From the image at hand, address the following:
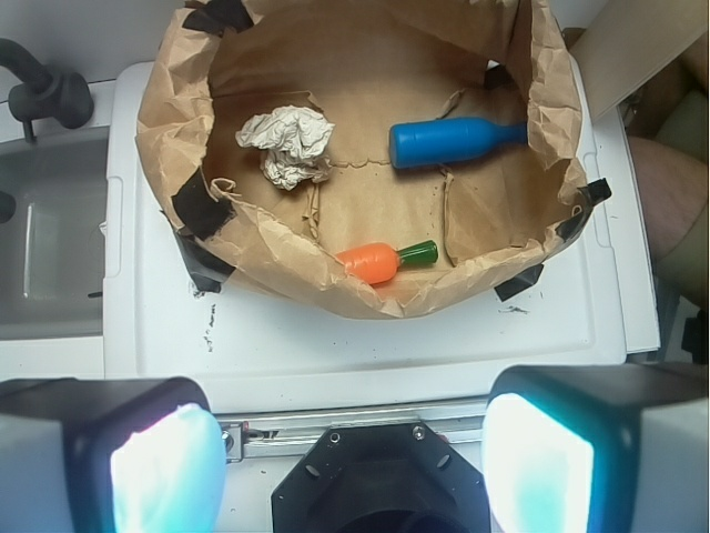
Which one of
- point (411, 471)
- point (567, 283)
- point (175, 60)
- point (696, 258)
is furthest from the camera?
point (696, 258)

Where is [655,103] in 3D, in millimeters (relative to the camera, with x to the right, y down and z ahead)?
(515, -272, 535)

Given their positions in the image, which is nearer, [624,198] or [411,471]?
[411,471]

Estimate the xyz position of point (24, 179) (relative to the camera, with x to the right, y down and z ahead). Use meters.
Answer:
(-0.281, -0.083, 0.305)

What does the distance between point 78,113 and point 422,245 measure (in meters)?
0.310

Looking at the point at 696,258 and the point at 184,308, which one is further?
the point at 696,258

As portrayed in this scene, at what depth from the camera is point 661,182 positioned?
37.8cm

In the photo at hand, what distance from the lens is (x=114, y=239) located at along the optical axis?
0.287 m

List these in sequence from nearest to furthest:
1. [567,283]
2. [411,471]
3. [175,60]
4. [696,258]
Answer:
[175,60]
[411,471]
[567,283]
[696,258]

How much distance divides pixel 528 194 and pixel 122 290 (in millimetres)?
332

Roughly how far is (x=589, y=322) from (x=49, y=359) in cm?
43.6

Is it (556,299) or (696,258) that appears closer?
(556,299)

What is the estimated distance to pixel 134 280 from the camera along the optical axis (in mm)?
284

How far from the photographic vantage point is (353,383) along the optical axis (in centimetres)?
27.6

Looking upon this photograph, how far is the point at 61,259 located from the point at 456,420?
0.348m

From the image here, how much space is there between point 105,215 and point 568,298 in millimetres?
385

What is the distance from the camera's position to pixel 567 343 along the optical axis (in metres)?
0.280

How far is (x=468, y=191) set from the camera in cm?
29.6

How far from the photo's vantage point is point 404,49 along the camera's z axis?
292 mm

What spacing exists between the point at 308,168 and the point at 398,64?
12.3 cm

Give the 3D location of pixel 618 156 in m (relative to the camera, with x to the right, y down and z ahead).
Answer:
(0.249, -0.103, 0.305)

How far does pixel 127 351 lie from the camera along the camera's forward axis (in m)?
0.277

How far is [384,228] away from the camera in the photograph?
293 millimetres
